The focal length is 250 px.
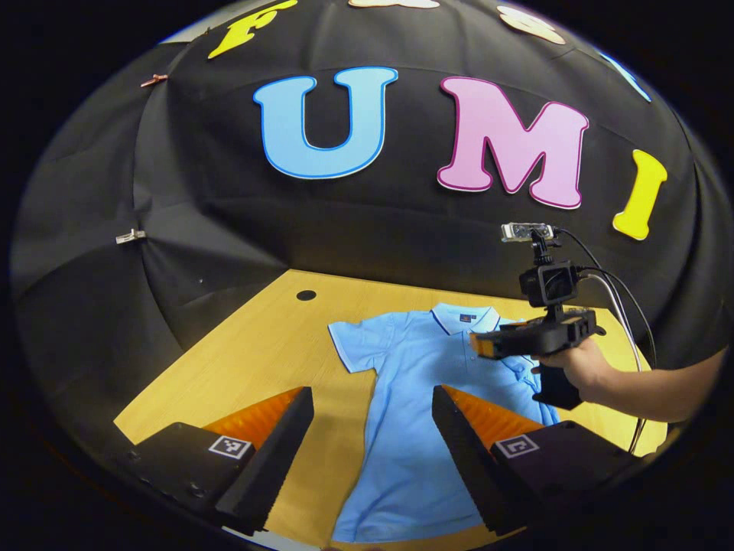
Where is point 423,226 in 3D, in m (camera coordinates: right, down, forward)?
(0.123, -0.124, 0.529)

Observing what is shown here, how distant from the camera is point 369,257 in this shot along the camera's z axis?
0.635m

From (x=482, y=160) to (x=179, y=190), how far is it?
0.804m

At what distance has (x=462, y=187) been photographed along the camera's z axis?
17.40 inches

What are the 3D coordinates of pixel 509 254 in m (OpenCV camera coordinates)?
(0.338, -0.059, 0.518)

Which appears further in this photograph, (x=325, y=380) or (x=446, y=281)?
(x=446, y=281)

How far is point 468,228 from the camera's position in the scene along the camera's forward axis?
0.503m

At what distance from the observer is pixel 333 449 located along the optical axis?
0.249 m

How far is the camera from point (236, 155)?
1.593ft

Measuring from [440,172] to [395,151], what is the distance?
0.328ft

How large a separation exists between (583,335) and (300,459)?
36.9 centimetres

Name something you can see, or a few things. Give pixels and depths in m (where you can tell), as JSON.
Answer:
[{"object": "cable", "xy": [618, 302]}, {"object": "wooden table", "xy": [251, 360], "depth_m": 0.404}, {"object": "light blue polo shirt", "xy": [413, 383], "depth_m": 0.362}]

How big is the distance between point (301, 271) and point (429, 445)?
63.7 centimetres

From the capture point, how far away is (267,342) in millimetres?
455

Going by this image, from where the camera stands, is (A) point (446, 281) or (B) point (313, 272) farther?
(B) point (313, 272)

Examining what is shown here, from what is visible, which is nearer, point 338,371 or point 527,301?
point 338,371

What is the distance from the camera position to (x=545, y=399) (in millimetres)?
189

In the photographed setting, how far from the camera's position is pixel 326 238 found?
2.029 feet
